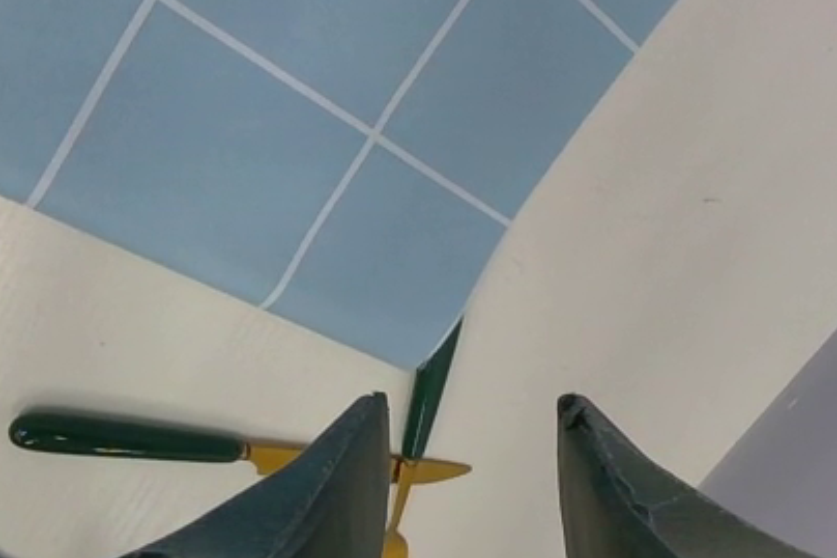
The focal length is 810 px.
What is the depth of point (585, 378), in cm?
39.3
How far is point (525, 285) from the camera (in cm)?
34.9
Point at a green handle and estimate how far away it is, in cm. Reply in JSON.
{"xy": [38, 430], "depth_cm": 28.6}
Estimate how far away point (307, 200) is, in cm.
28.8
